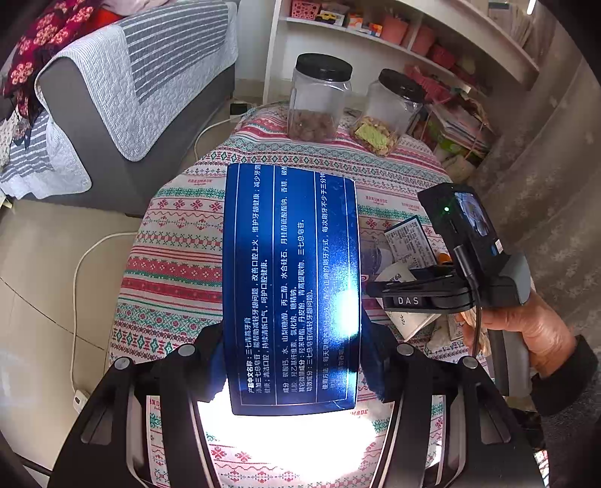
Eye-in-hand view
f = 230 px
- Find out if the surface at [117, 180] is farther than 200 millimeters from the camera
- yes
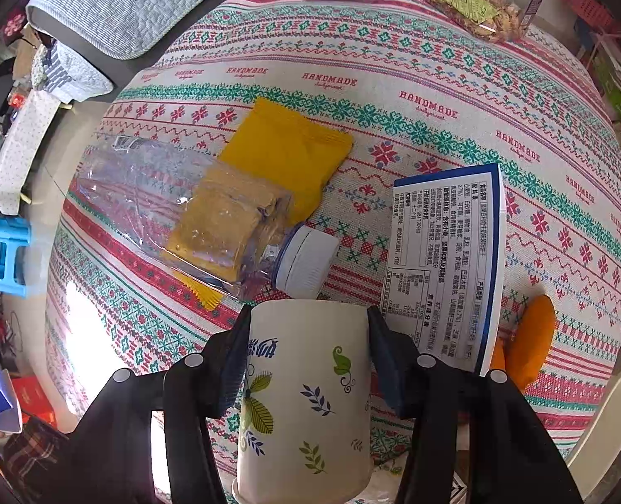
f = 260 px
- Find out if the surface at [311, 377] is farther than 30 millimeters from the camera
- yes
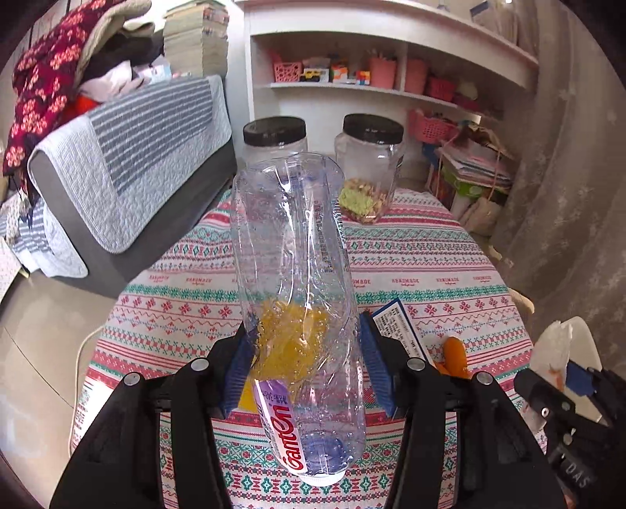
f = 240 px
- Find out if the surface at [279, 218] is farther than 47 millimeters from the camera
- yes
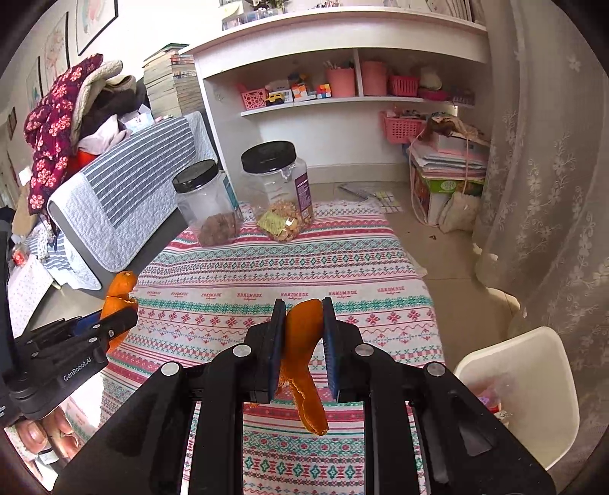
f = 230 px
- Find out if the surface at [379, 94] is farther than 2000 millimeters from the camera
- no
